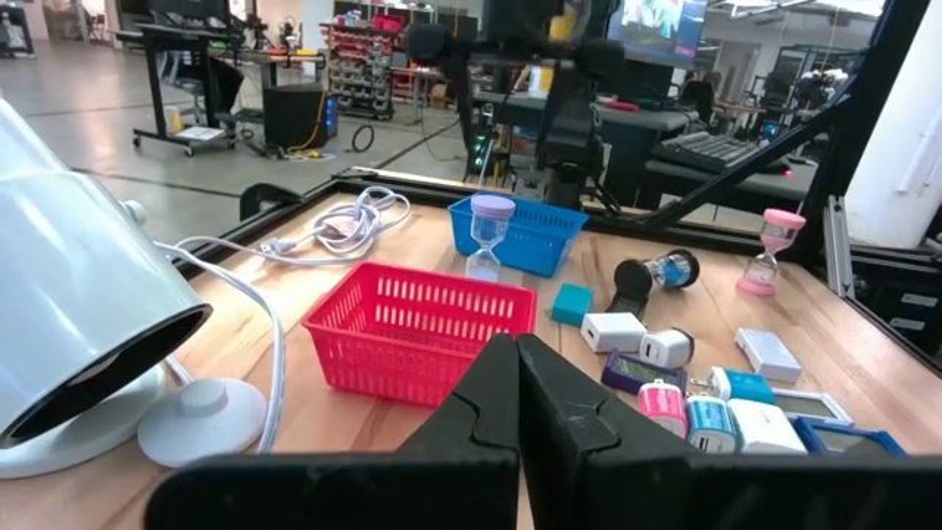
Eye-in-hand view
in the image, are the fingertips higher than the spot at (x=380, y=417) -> Yep.
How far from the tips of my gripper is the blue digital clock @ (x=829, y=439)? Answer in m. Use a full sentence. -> Right now, the blue digital clock @ (x=829, y=439) is 0.340 m from the gripper tips.
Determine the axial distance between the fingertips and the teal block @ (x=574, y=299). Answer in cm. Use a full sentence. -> The gripper's remaining advance to be level with the teal block @ (x=574, y=299) is 34.5 cm.
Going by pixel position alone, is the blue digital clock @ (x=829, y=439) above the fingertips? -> Nope.
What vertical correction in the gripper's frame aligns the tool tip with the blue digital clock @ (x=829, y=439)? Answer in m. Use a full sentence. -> The up/down move of the end effector in its own frame that lines it up with the blue digital clock @ (x=829, y=439) is 0.169 m down.
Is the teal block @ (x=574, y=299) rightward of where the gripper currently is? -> yep
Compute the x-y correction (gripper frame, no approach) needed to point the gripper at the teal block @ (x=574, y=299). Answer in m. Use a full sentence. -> The in-plane displacement from the gripper axis to the teal block @ (x=574, y=299) amounts to 0.089 m right and 0.137 m down.
